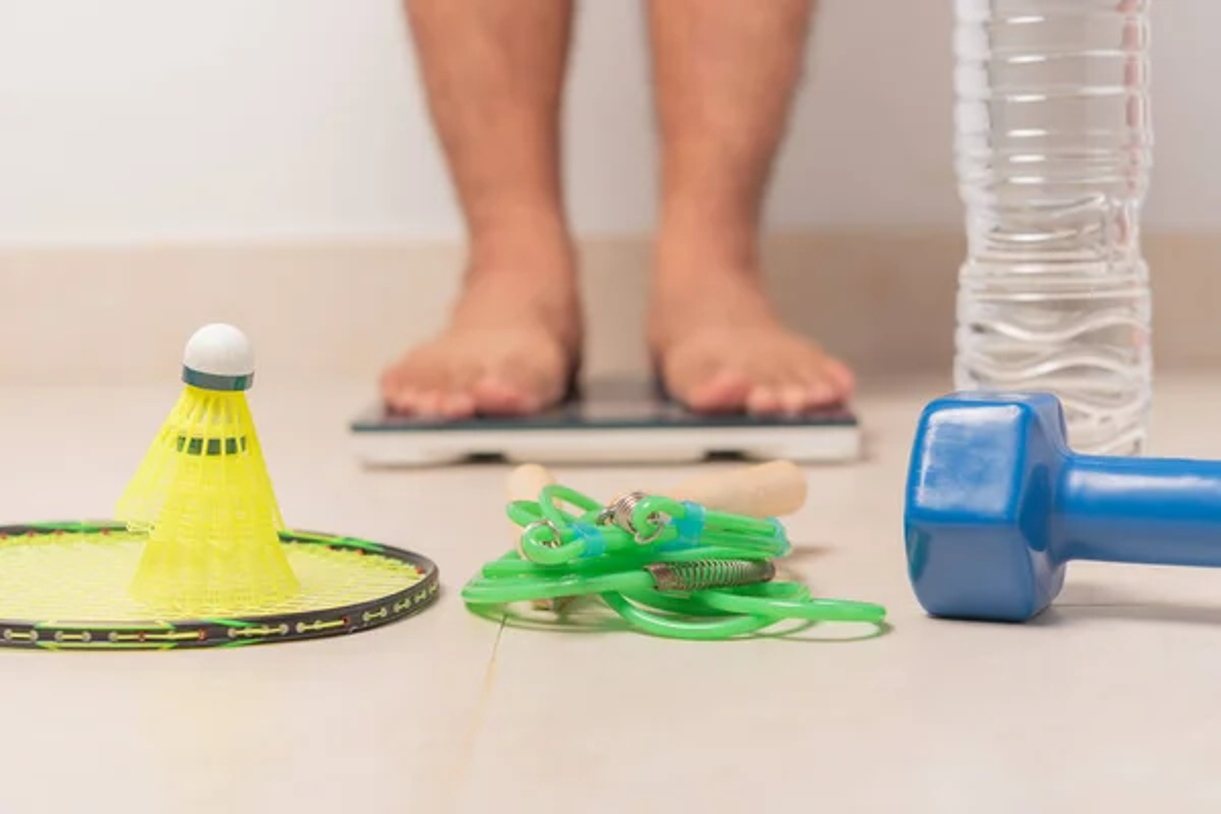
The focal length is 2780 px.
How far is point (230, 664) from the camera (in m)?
0.841
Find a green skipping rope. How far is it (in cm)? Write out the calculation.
Location: (654, 566)
Edge pixels: (491, 562), (882, 607)
Apparent size = sqrt((882 - 491)^2 + (607 - 562)^2) = 394 px
True size ≈ 12.5 cm
Depth = focal length * true size / apparent size = 2780 * 12.5 / 394 = 88.2 cm
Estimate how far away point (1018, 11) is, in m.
1.296
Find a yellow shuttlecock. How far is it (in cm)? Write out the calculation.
Location: (208, 491)
Edge pixels: (206, 611), (212, 326)
Apparent size = sqrt((212 - 206)^2 + (611 - 326)^2) = 285 px
True size ≈ 9.0 cm
Depth = focal length * true size / apparent size = 2780 * 9.0 / 285 = 87.8 cm
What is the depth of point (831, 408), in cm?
127.3
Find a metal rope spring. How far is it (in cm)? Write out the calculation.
Location: (711, 574)
Edge pixels: (650, 572), (774, 570)
Apparent size = sqrt((774 - 650)^2 + (572 - 570)^2) = 124 px
True size ≈ 4.0 cm
Depth = focal length * true size / apparent size = 2780 * 4.0 / 124 = 89.7 cm
